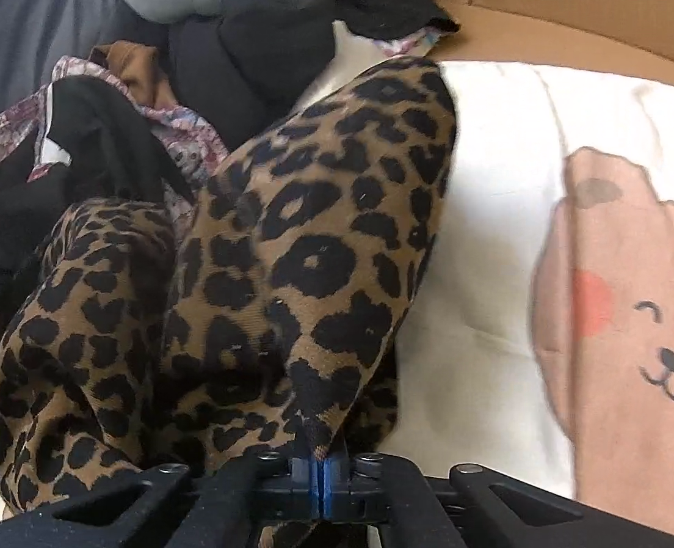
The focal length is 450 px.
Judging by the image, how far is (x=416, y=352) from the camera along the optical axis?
0.248 metres

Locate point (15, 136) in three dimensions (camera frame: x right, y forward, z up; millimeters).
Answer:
(-385, 422, 178)

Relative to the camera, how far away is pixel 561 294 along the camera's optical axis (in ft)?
0.756

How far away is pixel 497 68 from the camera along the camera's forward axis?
362mm

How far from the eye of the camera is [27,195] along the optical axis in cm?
31.4

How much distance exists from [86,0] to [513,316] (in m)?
0.595

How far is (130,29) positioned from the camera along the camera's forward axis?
1.437 feet

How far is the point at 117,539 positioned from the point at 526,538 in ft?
0.224

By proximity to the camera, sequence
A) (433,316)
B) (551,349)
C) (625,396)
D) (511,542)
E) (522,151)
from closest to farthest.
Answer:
1. (511,542)
2. (625,396)
3. (551,349)
4. (433,316)
5. (522,151)

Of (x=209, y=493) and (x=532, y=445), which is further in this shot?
(x=532, y=445)

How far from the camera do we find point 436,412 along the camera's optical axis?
0.226 meters

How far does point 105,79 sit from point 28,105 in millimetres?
151

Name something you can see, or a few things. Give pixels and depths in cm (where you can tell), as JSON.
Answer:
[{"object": "white bear-print blanket", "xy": [508, 219], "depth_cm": 27.0}, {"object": "leopard-print garment", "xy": [301, 268]}]

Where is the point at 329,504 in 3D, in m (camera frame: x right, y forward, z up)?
(-0.001, 0.091, -0.051)

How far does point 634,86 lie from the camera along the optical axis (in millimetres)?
291

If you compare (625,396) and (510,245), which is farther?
(510,245)

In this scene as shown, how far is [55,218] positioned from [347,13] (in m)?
0.364

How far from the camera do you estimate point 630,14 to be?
33.6cm
